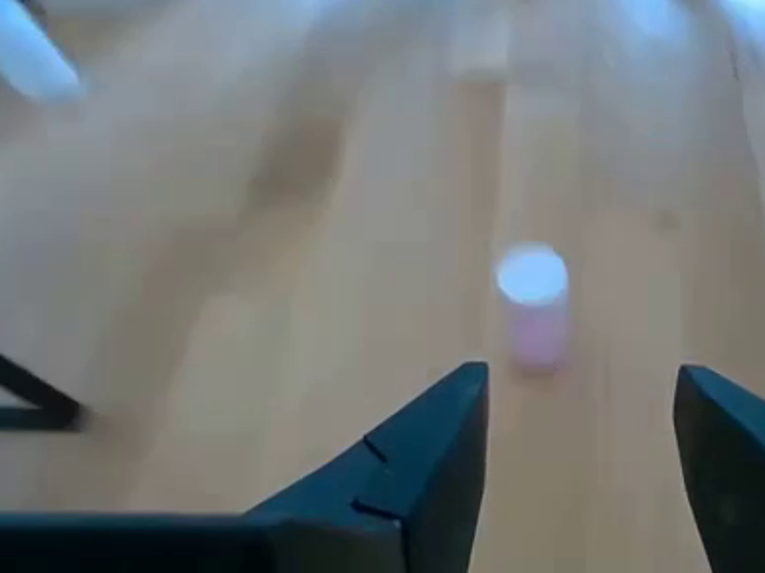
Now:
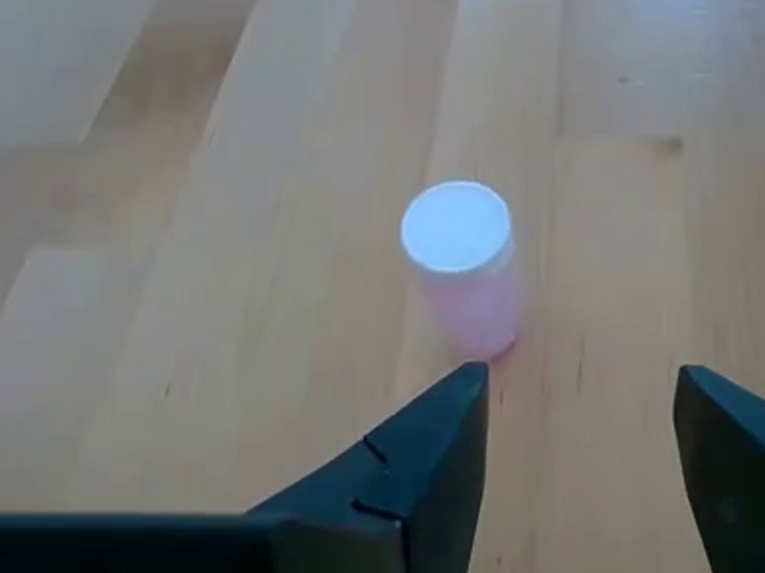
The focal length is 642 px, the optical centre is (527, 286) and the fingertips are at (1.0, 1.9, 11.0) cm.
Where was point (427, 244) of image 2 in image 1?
[517, 288]
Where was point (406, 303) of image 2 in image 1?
[482, 336]
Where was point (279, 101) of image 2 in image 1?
[377, 189]
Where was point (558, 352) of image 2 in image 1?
[591, 375]
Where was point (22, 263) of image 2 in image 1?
[200, 310]
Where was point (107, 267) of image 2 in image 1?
[264, 313]
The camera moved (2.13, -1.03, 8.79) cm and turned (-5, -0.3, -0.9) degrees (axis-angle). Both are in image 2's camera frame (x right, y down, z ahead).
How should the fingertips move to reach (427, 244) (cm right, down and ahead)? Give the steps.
Match in image 1: (517, 288)
Lens distortion: small
Corrected for the turn = (517, 288) rotated by (5, 0.3, 0.9) degrees = (521, 232)
Shift in x = 521 - 427 = 94 px
Pixels from centre = 521 - 527 = -6 px
Depth = (focal length · move right - pixels from centre · move ahead) / shift = (642 · 2.13 - (-6) · 8.79) / 94 = (1367.46 - (-52.74)) / 94 = 1420.2 / 94 = 15.1 cm
Right of the camera = (x - centre x) · depth / focal length = (427 - 527) · 15.1 / 642 = -2.4 cm
Down from the camera = (y - centre y) · depth / focal length = (244 - 286) · 15.1 / 642 = -1.0 cm
From the fingertips = (right, down, depth) - fingertips = (-2.4, -1.0, 15.1) - (1.0, 1.9, 11.0) = (-3.4, -2.9, 4.1) cm
Between the fingers? no
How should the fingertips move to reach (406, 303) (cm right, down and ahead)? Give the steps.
Match in image 1: (482, 336)
Lens distortion: small
Corrected for the turn = (482, 336) rotated by (5, 0.3, 0.9) degrees = (485, 279)
Shift in x = 485 - 406 = 79 px
Pixels from centre = 485 - 527 = -42 px
Depth = (focal length · move right - pixels from centre · move ahead) / shift = (642 · 2.13 - (-42) · 8.79) / 79 = (1367.46 - (-369.18)) / 79 = 1736.64 / 79 = 22.0 cm
Right of the camera = (x - centre x) · depth / focal length = (406 - 527) · 22.0 / 642 = -4.1 cm
Down from the camera = (y - centre y) · depth / focal length = (303 - 286) · 22.0 / 642 = 0.6 cm
From the fingertips = (right, down, depth) - fingertips = (-4.1, 0.6, 22.0) - (1.0, 1.9, 11.0) = (-5.1, -1.3, 11.0) cm
Between the fingers? no
